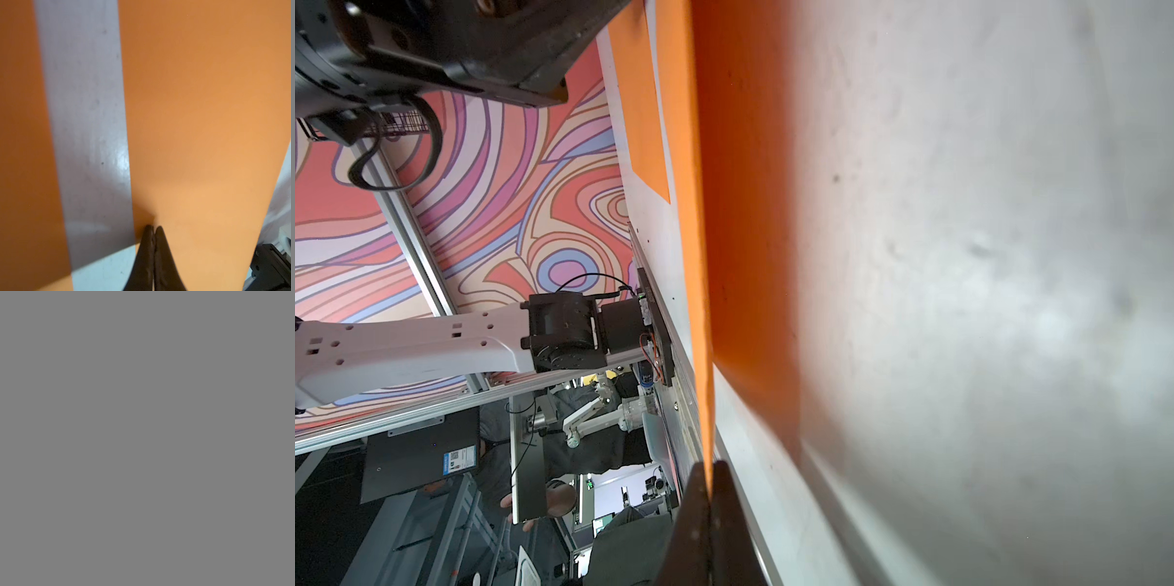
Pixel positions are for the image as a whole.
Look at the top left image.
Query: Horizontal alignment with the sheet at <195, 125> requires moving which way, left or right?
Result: right
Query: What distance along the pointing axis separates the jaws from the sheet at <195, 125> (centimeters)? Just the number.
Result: 1.0
